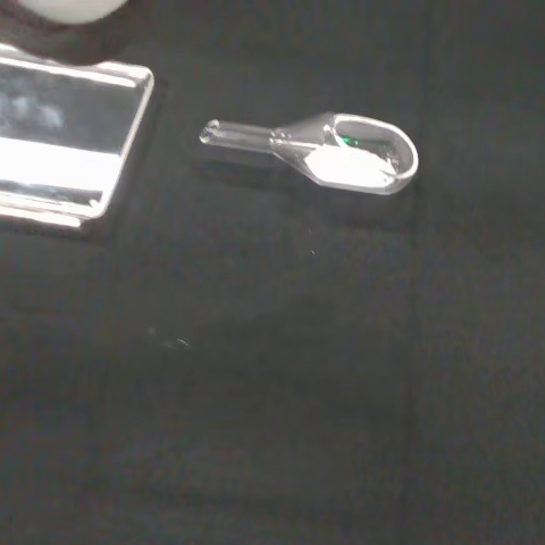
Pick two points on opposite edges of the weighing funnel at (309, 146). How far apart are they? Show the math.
True size ≈ 11.1 cm
Opposite edges: (202, 131), (418, 162)
Apparent size = √((418 - 202)² + (162 - 131)²) = 218 px
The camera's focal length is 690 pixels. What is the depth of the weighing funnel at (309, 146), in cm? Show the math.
Distance = focal length × true size / apparent size = 690 × 11.1 / 218 = 35.1 cm
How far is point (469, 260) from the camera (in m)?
0.334
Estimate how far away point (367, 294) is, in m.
0.318
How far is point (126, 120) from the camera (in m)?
0.353
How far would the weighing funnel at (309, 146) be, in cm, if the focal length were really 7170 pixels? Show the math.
Distance = focal length × true size / apparent size = 7170 × 11.1 / 218 = 365.1 cm
